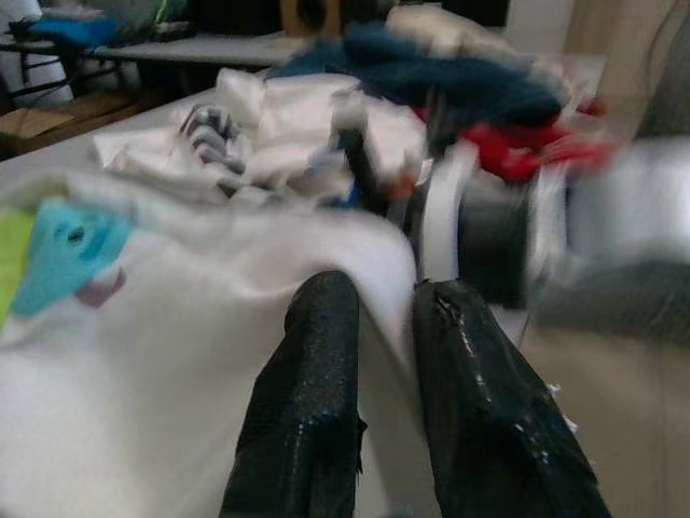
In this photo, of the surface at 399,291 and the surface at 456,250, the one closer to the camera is the surface at 399,291.
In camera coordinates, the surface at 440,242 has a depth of 14.4 cm.
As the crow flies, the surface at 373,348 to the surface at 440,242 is 6.3 cm.
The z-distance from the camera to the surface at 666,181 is 13.6 cm.
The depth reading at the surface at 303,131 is 49.2 cm.
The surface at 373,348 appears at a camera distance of 9.0 cm.
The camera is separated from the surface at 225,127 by 51.0 cm.
